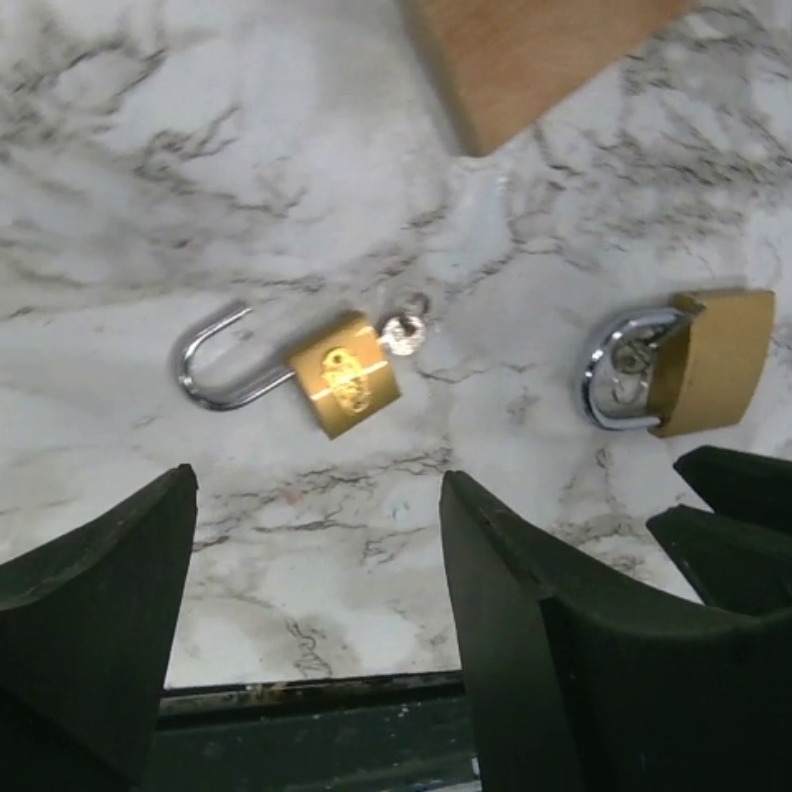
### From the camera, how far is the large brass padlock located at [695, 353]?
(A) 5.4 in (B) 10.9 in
B

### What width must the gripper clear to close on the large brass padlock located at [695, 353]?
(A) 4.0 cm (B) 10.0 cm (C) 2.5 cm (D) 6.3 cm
D

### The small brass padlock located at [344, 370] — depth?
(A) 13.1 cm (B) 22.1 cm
B

